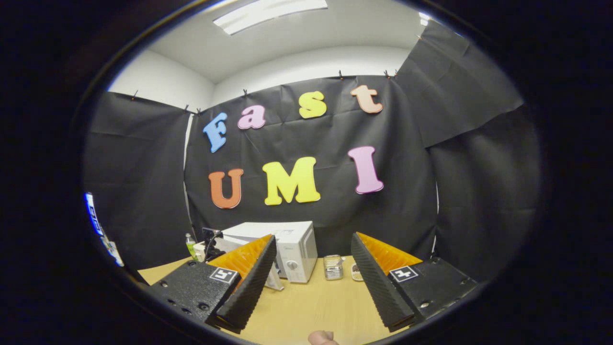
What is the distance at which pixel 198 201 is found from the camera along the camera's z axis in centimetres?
95.9

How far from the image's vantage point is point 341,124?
2.917ft

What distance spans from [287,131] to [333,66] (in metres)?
0.973

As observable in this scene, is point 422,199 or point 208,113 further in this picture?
point 208,113

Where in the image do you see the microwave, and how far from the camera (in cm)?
[291, 249], 50.5 cm

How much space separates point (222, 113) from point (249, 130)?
35.5 cm

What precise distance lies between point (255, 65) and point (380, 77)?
5.049ft

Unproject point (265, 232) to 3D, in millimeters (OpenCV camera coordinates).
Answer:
(-192, 289, 633)

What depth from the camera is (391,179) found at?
0.811 meters

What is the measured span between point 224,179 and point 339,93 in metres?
1.066

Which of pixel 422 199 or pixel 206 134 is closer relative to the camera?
pixel 422 199

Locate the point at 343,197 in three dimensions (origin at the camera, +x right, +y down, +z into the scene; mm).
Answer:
(201, 138, 837)

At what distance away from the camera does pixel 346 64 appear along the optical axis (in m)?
1.100

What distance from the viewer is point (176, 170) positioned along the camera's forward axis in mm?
968

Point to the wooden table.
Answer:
(312, 302)

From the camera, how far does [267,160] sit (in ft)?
3.101

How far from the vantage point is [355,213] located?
0.821m

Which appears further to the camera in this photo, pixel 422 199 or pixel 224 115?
pixel 224 115

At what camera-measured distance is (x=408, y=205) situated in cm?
77.1
